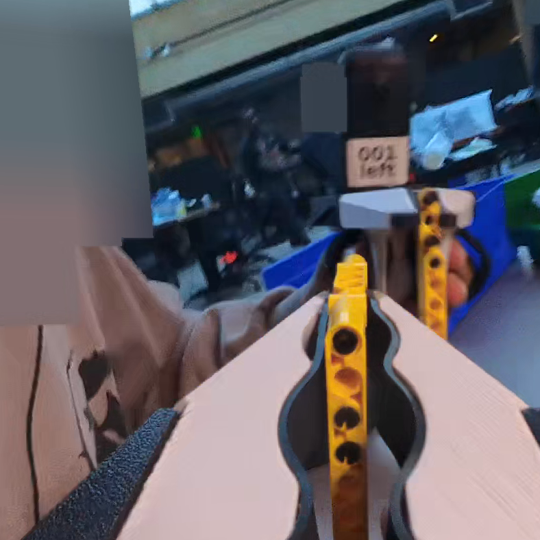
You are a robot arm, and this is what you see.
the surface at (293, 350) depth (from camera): 10.9 centimetres
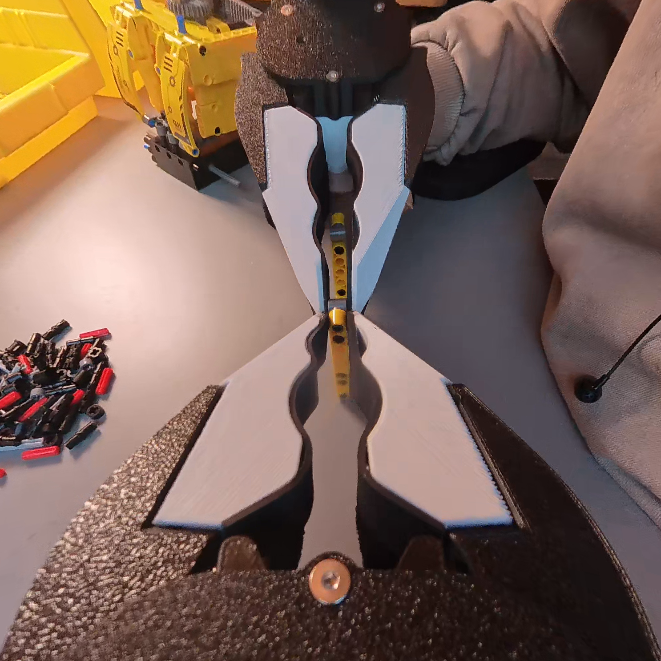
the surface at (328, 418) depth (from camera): 19.9 centimetres
